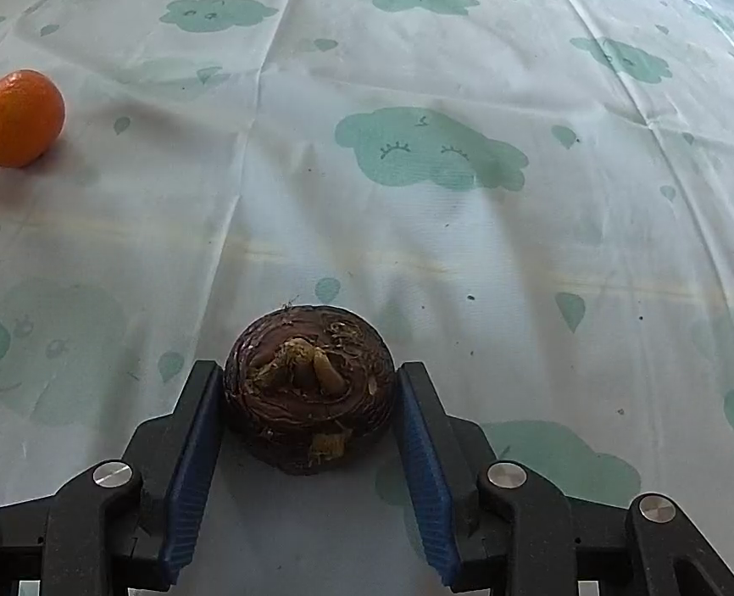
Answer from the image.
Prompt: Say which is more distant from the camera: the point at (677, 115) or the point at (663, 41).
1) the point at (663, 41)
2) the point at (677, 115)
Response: 1) the point at (663, 41)

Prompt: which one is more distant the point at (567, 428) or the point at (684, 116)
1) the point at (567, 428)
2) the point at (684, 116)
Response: 2) the point at (684, 116)

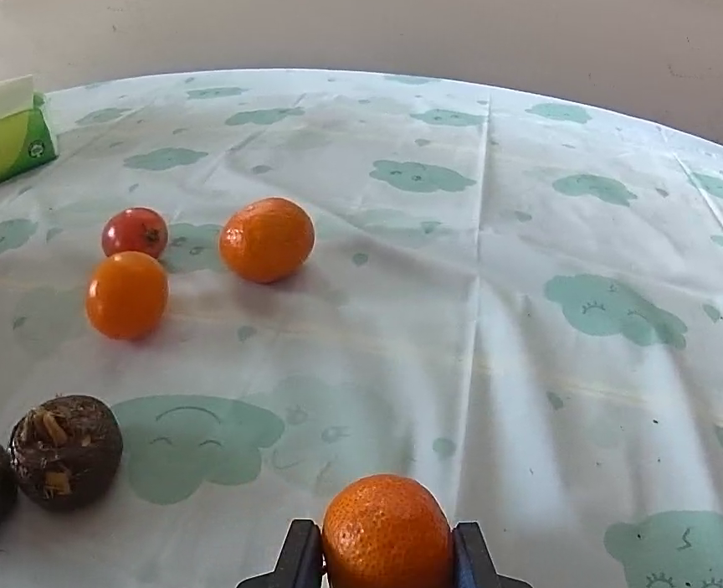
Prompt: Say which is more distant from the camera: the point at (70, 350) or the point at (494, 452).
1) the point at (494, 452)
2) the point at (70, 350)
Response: 2) the point at (70, 350)

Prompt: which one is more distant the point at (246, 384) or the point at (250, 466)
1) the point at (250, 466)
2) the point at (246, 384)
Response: 2) the point at (246, 384)

